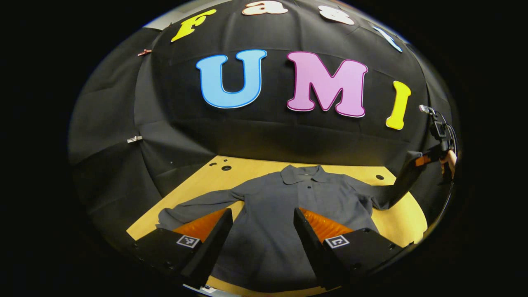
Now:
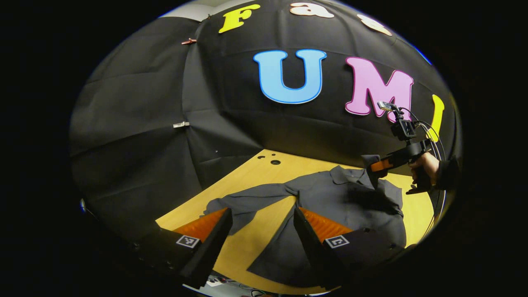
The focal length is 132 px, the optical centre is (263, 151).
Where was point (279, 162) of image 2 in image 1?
[230, 168]
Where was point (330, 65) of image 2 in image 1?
[271, 64]
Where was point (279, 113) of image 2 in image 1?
[223, 118]
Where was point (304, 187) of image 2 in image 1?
[251, 191]
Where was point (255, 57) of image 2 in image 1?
[197, 65]
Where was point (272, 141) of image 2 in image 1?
[223, 147]
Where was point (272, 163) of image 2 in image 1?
[222, 170]
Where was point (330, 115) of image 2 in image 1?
[273, 115]
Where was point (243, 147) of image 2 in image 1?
[196, 155]
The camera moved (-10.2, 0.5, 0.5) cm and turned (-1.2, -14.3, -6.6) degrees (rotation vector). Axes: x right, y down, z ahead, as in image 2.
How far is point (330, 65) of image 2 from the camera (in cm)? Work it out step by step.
Same point in image 1: (271, 64)
Lens distortion: too large to triangulate
Depth: about 39.3 cm
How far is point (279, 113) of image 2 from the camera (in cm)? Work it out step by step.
Same point in image 1: (223, 118)
Lens distortion: too large to triangulate
Depth: about 63.4 cm
